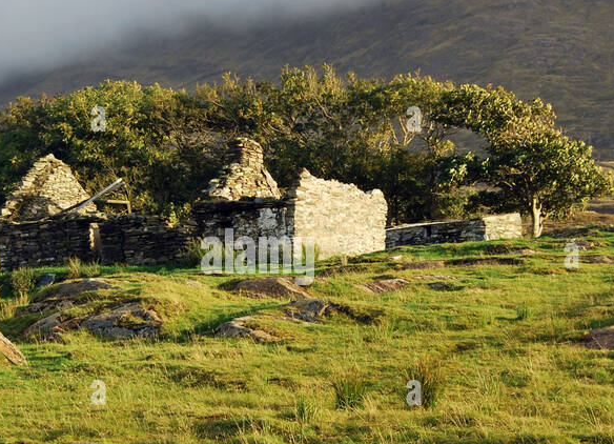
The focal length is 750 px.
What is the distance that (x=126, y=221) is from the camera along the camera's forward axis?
96.7ft

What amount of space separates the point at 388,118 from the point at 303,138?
567cm

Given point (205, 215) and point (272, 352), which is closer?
point (272, 352)

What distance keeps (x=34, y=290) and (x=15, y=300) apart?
1.28m

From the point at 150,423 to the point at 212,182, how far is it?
22.0m

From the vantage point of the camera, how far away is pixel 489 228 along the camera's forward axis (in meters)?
31.0

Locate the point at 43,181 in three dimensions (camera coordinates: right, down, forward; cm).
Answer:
(-1235, -189, 3494)

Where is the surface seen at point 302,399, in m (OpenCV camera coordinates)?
(-0.07, 2.44, 10.21)

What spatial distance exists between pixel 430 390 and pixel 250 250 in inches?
715

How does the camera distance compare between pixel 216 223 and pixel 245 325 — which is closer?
pixel 245 325

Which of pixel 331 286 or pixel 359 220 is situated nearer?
pixel 331 286

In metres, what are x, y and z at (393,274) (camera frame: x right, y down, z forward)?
(2.43, 1.50, 21.51)

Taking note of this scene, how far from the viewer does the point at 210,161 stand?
46035 mm

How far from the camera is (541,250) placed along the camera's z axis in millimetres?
25604

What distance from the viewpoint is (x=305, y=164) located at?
46807mm

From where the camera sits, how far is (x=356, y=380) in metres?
10.7

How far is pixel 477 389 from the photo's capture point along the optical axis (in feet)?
34.7

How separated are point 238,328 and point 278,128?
36.1 metres

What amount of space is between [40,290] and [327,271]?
8.43 metres

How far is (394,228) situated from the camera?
3385cm

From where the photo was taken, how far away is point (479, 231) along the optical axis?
30697mm

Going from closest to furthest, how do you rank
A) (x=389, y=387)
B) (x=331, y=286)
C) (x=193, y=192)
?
(x=389, y=387)
(x=331, y=286)
(x=193, y=192)

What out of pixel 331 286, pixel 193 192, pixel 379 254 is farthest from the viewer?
pixel 193 192
